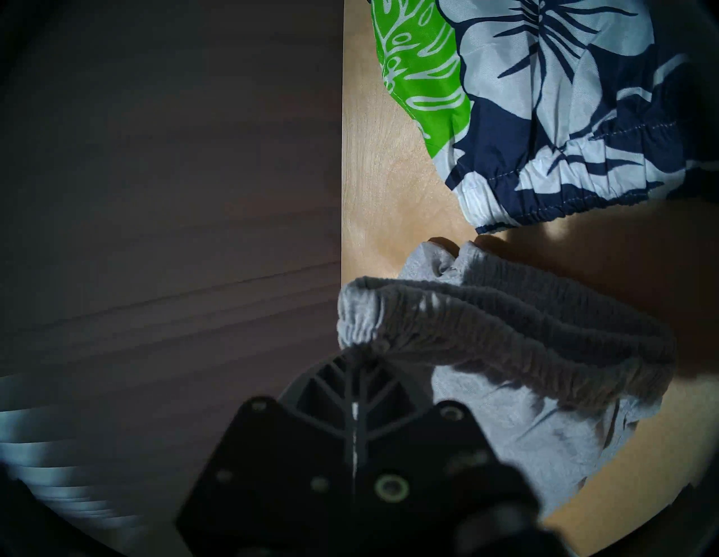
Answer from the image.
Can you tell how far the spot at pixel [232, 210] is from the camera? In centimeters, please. 76.8
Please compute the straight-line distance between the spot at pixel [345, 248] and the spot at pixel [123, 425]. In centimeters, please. 124.1
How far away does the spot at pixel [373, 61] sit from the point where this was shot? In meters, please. 0.210
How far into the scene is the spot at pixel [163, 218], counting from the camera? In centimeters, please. 68.9
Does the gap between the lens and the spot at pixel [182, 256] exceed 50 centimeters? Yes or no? yes
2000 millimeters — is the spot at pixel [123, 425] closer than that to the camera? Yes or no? yes
